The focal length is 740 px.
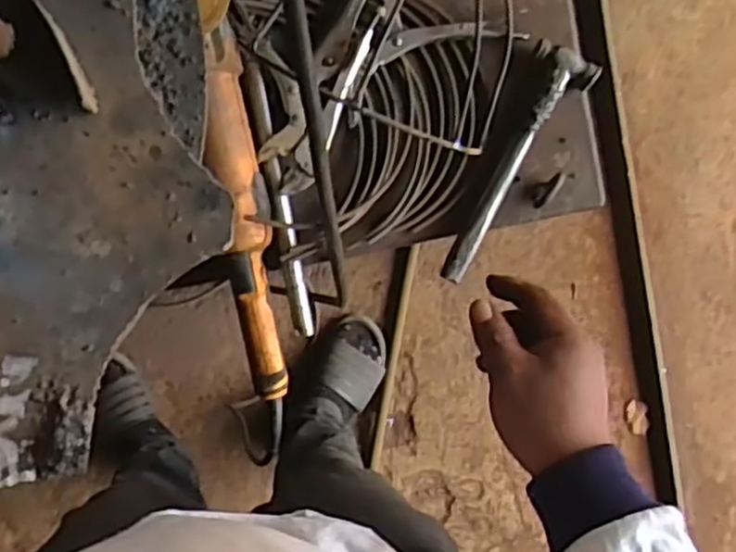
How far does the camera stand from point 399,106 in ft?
2.129

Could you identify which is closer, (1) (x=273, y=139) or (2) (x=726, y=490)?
(1) (x=273, y=139)

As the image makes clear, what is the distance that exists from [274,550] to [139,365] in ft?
2.845

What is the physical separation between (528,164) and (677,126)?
60.4 centimetres

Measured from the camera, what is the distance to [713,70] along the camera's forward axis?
3.734ft

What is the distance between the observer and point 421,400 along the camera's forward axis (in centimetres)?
114.7

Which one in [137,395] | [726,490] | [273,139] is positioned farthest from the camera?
[726,490]

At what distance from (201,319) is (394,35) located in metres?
0.609

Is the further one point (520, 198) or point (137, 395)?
point (137, 395)

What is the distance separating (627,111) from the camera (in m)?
1.130

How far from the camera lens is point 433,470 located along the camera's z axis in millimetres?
1151

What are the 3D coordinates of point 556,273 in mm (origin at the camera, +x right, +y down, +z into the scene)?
(292, -4, 1146)

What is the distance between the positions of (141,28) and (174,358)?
80.8 centimetres

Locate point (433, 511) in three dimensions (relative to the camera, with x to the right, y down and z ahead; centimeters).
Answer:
(10.3, 37.1, 116.6)

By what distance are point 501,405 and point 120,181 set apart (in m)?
0.237

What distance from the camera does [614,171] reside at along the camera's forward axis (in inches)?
43.94

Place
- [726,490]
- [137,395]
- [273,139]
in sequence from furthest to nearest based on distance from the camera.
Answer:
1. [726,490]
2. [137,395]
3. [273,139]

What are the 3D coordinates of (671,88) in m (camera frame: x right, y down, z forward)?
(0.469, -0.290, 1.144)

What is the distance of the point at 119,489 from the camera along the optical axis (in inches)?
40.04

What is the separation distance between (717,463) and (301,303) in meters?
0.867

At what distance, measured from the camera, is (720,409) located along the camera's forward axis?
1186 millimetres

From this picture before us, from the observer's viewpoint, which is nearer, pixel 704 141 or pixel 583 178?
pixel 583 178

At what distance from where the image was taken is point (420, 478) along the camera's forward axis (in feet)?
3.775
